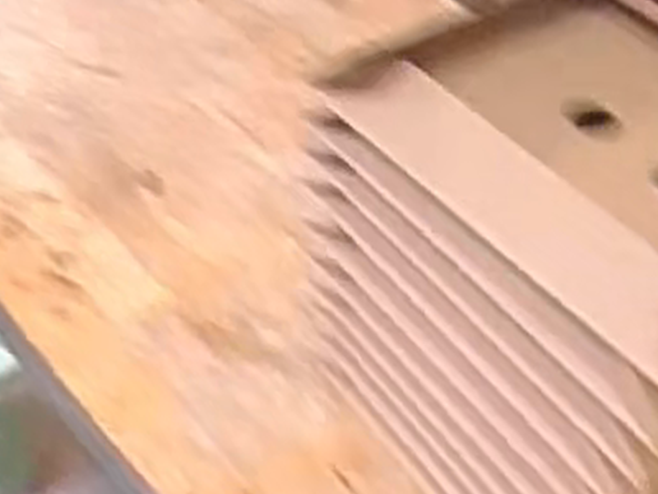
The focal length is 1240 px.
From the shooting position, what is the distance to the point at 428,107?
28.36 inches

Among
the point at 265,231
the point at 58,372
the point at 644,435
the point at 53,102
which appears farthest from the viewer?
the point at 53,102

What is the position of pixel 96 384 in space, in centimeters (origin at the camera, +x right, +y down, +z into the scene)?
(-16.0, 9.5, 84.7)

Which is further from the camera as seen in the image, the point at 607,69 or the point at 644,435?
the point at 607,69

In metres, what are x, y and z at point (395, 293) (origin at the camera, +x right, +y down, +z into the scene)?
(0.041, 0.030, 0.770)

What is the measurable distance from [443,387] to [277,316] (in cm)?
18.3

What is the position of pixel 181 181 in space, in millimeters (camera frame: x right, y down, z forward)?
(-123, -53, 1044)

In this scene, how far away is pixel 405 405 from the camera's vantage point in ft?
2.642

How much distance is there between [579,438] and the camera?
65.4cm

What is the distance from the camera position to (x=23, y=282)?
93.5cm

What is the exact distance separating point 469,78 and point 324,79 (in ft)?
0.322

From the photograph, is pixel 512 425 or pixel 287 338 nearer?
pixel 512 425

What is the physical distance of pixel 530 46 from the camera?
79.4 cm

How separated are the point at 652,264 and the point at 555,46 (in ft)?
0.744

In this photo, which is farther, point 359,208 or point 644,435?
point 359,208

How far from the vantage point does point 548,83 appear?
76.0 cm

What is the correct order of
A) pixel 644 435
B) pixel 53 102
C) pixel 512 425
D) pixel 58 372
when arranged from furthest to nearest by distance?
pixel 53 102
pixel 58 372
pixel 512 425
pixel 644 435

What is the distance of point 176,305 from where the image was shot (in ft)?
3.038

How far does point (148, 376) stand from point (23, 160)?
0.274 m

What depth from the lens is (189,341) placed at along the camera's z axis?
2.933ft

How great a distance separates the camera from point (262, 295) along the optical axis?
0.926 m

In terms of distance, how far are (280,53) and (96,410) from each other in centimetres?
50.9

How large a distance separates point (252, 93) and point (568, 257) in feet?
1.916
